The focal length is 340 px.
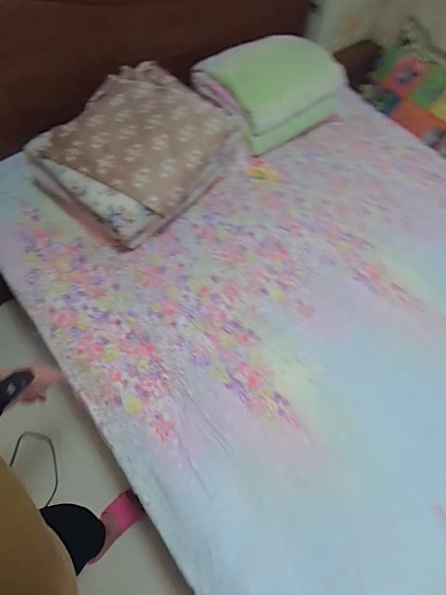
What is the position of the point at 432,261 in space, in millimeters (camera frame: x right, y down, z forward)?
(776, -135, 1248)

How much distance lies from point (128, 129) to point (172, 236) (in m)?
0.371

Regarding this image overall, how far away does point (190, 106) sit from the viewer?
1.142 metres

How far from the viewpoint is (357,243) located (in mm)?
1252

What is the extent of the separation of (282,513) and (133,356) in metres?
0.570

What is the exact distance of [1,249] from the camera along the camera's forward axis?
114.2 cm

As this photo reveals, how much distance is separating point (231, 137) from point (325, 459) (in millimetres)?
1067

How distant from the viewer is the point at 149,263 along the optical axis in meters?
1.160

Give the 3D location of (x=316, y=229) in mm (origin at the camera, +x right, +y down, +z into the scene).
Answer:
(353, -258, 1272)

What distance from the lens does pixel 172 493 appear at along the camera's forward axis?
83.2 cm

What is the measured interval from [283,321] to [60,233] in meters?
0.826

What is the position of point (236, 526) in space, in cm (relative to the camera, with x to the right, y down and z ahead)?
(3.2, 54.9, 80.6)

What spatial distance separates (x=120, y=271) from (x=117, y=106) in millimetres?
561

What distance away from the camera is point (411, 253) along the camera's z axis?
125.7cm

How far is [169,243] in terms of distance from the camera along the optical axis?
121.5 cm

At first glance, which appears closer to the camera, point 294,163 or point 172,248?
point 172,248

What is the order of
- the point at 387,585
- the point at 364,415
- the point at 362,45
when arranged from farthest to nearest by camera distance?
the point at 362,45 > the point at 364,415 > the point at 387,585

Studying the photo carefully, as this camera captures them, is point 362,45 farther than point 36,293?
Yes

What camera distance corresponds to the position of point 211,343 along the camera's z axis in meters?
1.042

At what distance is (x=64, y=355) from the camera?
38.75 inches

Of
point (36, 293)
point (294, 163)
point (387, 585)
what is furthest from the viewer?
point (294, 163)

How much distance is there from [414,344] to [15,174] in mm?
1511
